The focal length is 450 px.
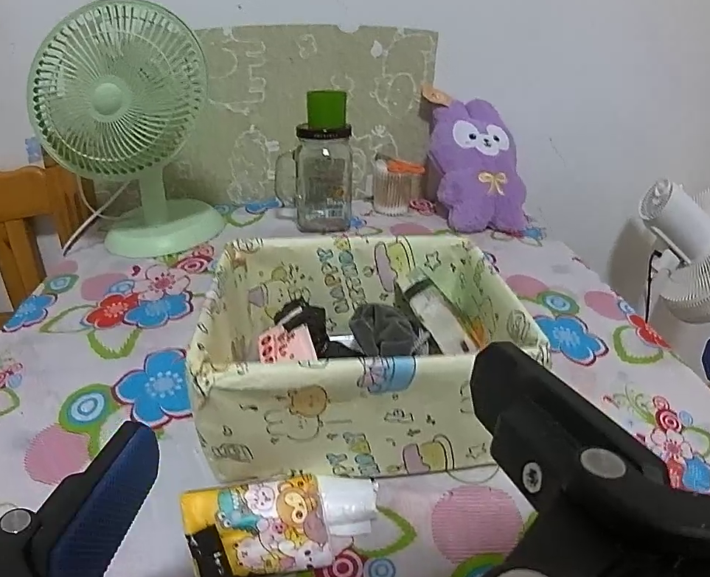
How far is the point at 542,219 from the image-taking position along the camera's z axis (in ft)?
2.675

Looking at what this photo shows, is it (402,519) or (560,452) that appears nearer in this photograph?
(560,452)

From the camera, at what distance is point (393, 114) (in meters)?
0.688

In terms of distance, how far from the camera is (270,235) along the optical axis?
1.974 feet

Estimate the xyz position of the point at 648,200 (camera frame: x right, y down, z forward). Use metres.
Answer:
(0.547, -0.166, 0.708)

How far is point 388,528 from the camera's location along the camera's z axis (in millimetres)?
240

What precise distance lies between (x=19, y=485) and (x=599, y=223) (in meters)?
0.996

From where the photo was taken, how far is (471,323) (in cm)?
33.5

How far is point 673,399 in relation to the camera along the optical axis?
0.327 metres

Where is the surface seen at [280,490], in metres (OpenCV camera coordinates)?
(-0.039, 0.105, 0.219)

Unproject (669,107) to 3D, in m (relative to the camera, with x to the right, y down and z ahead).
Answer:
(0.661, -0.380, 0.727)

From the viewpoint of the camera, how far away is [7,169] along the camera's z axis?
0.604m

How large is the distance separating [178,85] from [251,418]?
378 mm

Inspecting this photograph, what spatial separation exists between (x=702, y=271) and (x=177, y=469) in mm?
866

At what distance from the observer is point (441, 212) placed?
0.688 metres

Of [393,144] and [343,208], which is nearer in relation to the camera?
[343,208]

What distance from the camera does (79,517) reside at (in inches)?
2.66

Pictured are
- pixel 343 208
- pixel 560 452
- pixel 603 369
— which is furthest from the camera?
pixel 343 208

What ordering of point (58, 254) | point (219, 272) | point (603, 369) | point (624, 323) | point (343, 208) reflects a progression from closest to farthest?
point (219, 272)
point (603, 369)
point (624, 323)
point (343, 208)
point (58, 254)

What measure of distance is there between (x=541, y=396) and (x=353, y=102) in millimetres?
669

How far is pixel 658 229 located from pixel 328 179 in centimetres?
59.9

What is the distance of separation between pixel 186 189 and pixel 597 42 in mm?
774

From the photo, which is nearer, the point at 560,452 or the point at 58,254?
the point at 560,452
